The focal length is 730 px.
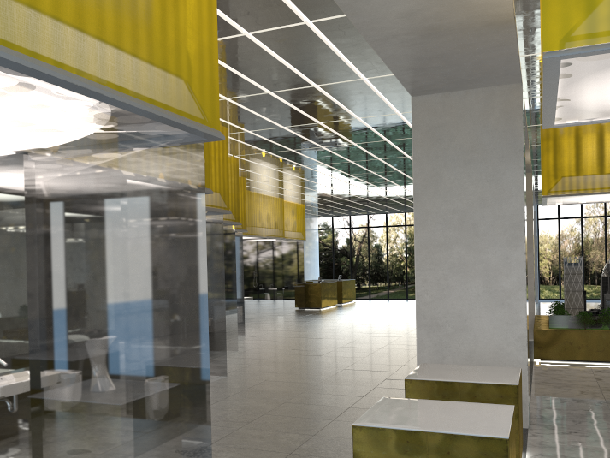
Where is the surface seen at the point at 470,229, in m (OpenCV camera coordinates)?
(2.54, 0.04, 12.77)

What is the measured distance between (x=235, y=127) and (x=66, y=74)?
13113 mm

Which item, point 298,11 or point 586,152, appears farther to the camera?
point 586,152

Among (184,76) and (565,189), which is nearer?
(184,76)

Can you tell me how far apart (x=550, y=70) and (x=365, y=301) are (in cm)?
4453

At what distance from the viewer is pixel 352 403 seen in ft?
46.4

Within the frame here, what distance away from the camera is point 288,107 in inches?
623

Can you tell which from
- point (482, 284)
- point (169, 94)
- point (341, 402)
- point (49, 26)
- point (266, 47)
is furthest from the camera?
point (341, 402)

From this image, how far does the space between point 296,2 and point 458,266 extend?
533 cm

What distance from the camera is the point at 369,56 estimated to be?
12.4 metres

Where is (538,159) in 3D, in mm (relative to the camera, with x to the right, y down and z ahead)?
(7434, -2221, 27115)

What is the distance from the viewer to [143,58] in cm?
566

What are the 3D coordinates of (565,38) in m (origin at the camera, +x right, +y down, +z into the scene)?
(1.83, -1.37, 6.09)

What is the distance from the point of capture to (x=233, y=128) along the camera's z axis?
58.4 feet

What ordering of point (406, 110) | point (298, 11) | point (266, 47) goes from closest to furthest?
1. point (298, 11)
2. point (266, 47)
3. point (406, 110)

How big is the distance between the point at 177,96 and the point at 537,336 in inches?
634

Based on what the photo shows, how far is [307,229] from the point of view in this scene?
51.3m

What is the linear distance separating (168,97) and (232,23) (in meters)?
4.46

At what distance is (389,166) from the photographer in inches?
1055

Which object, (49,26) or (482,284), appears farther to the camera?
(482,284)

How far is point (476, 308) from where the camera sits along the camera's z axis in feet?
41.6

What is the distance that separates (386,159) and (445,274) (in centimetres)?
1248

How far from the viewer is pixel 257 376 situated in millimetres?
17372
